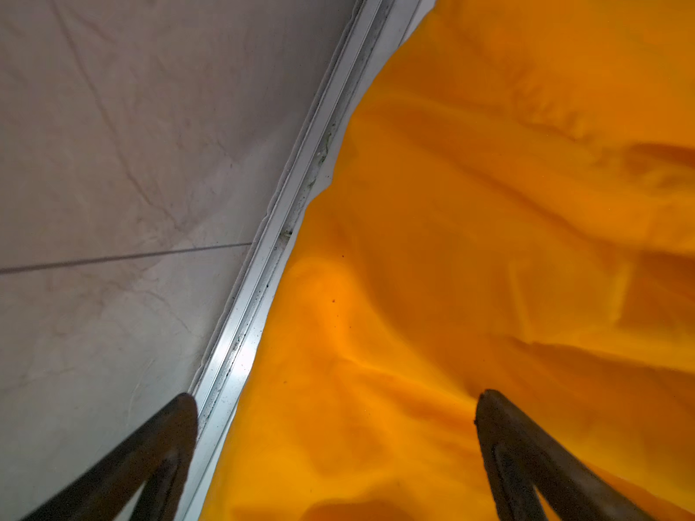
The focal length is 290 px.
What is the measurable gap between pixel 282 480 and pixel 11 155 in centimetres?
14.0

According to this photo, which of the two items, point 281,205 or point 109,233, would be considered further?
point 281,205

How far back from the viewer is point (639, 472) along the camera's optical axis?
107 millimetres

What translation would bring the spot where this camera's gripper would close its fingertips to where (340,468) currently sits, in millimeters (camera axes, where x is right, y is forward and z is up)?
(1, 40, -41)

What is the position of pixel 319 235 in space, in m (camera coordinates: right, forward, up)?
(-0.012, 0.123, 0.010)

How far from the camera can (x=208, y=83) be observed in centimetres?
10.6

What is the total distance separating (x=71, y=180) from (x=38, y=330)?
49 mm

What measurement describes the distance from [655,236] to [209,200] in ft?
0.582

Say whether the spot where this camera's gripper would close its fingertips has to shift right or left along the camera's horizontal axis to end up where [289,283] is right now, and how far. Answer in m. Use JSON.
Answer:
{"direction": "left", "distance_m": 0.021}

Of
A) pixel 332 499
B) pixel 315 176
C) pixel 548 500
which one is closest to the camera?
pixel 548 500

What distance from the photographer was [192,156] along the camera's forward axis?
116mm

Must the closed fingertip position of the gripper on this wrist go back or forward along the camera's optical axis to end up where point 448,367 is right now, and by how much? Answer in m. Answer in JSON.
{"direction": "forward", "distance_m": 0.019}

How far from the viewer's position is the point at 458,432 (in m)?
0.127

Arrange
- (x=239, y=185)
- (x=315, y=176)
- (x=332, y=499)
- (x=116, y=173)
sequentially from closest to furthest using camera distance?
(x=116, y=173), (x=332, y=499), (x=239, y=185), (x=315, y=176)

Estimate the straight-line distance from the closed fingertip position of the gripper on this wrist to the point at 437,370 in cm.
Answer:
4.5

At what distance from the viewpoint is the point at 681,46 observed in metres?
0.092

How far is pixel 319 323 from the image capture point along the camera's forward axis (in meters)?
0.129

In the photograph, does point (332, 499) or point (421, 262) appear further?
point (332, 499)

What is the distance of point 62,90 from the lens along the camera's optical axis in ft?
0.221

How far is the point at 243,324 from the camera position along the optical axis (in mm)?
217

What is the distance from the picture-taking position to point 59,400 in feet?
0.374

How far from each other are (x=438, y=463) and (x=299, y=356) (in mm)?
72

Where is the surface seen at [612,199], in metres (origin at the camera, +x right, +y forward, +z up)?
(0.090, 0.102, 0.020)

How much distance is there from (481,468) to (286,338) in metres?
0.093

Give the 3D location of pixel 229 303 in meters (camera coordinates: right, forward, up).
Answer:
(-0.087, 0.212, -0.029)

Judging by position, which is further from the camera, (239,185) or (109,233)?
(239,185)

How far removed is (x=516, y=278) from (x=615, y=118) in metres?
0.058
